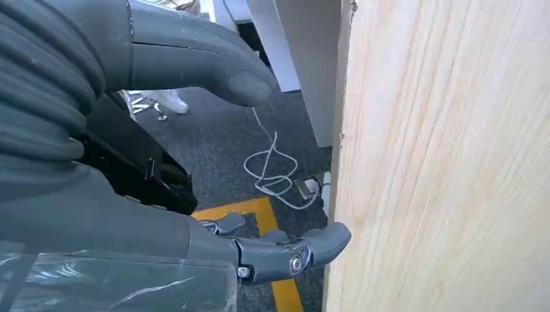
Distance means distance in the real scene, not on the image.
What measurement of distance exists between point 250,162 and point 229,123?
0.354 meters

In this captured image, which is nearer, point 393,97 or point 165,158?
point 393,97

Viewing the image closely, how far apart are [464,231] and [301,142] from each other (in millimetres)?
1023

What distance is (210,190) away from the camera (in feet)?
3.624

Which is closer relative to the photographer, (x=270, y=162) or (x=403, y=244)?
(x=403, y=244)

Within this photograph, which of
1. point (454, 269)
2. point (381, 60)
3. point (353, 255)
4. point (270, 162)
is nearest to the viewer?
point (381, 60)

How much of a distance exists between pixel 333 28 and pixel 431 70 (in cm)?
90.5

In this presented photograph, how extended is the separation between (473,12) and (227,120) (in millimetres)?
1381

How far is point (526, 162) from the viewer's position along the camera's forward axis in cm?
30.7

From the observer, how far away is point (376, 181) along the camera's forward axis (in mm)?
267

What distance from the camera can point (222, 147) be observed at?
52.09 inches

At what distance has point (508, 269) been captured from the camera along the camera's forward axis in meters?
0.474

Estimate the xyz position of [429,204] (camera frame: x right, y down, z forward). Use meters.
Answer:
(0.170, 0.051, 0.309)

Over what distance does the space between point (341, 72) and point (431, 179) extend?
0.532 feet

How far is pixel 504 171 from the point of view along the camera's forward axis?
30.8 cm

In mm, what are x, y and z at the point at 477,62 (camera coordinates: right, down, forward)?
(157, -74, 215)

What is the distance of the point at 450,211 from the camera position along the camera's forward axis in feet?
1.075

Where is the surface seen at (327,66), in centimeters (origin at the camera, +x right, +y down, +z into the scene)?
(20.3, -35.8, 110.0)

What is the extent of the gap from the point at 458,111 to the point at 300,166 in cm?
98.2

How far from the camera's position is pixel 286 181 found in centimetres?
114.1

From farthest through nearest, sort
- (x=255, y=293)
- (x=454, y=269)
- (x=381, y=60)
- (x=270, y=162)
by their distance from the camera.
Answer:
(x=270, y=162) > (x=255, y=293) > (x=454, y=269) > (x=381, y=60)

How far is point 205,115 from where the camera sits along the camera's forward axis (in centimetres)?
154.8

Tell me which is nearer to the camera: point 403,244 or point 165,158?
point 403,244
